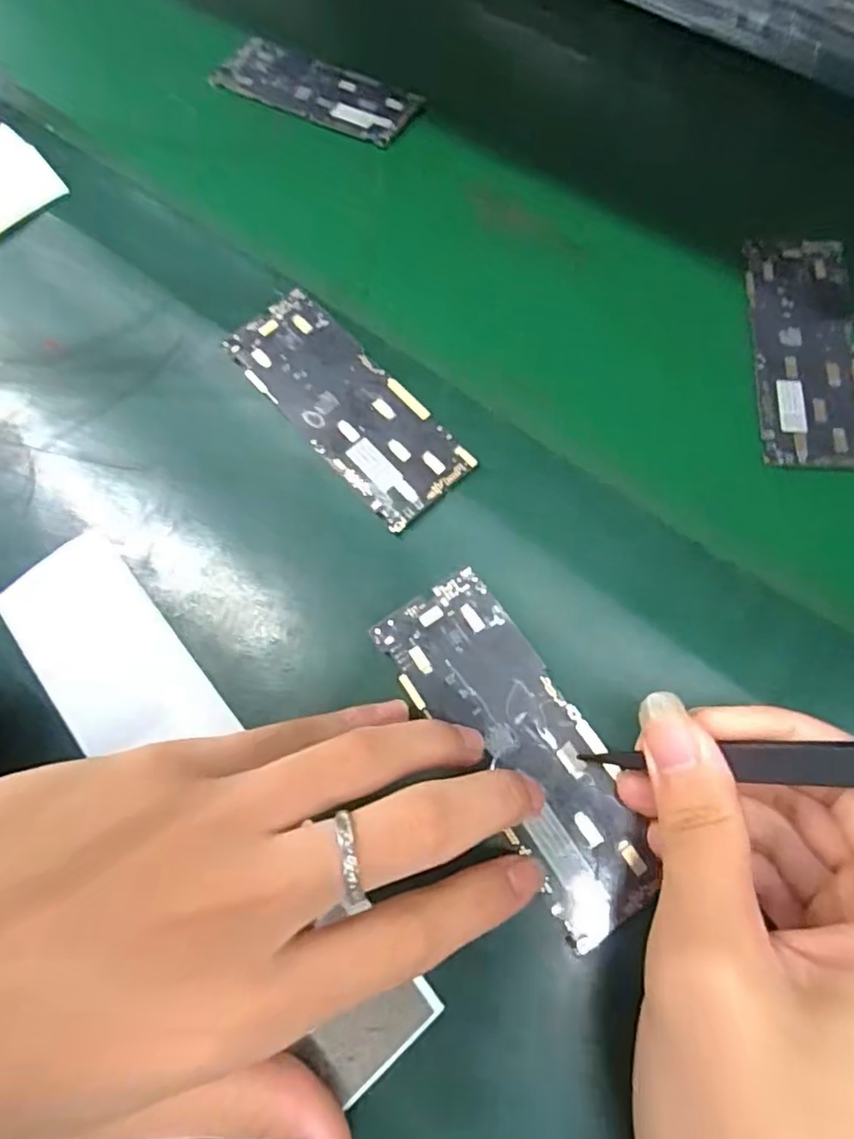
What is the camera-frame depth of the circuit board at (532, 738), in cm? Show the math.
Edges: (422, 596), (633, 916)
Actual span across the line of sight ≈ 13.0 cm
Apparent span = √((633 − 422)² + (916 − 596)²) = 383 px
Focal length ≈ 620 px
Distance = focal length × actual span / apparent span = 620 × 13.0 / 383 = 21.0 cm
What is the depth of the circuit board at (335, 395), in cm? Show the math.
Edges: (260, 315), (437, 502)
Actual span across the line of sight ≈ 10.9 cm
Apparent span = √((437 − 260)² + (502 − 315)²) = 257 px
Distance = focal length × actual span / apparent span = 620 × 10.9 / 257 = 26.3 cm
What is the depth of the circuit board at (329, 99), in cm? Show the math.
Edges: (226, 59), (409, 124)
Actual span across the line of sight ≈ 11.3 cm
Apparent span = √((409 − 226)² + (124 − 59)²) = 194 px
Distance = focal length × actual span / apparent span = 620 × 11.3 / 194 = 36.1 cm
